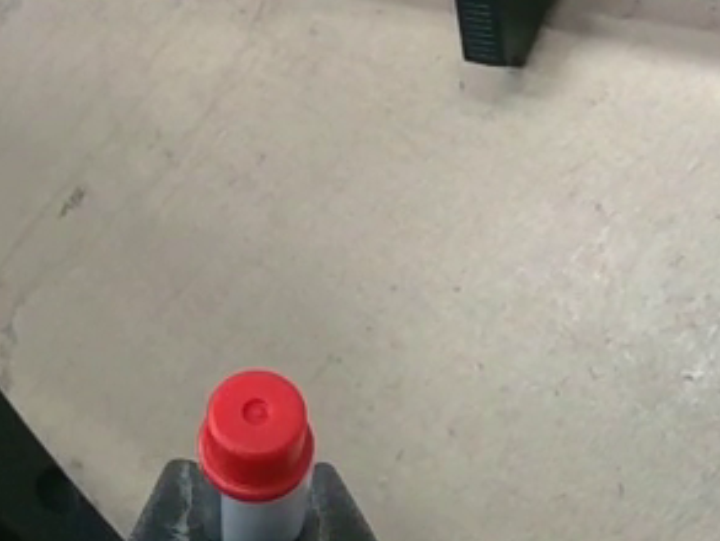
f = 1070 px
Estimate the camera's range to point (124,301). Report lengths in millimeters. ~355 millimeters.
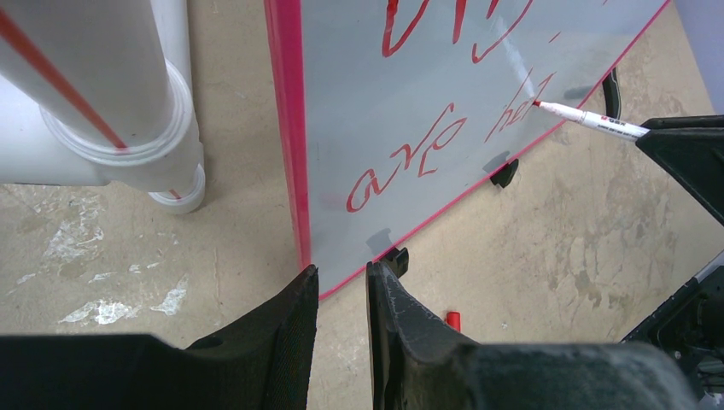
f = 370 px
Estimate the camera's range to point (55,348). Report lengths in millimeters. ~33 millimeters.
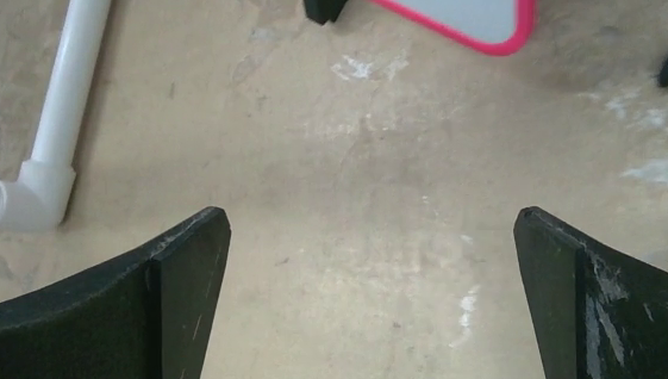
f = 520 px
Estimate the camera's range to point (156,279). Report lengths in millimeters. ~106 millimeters.
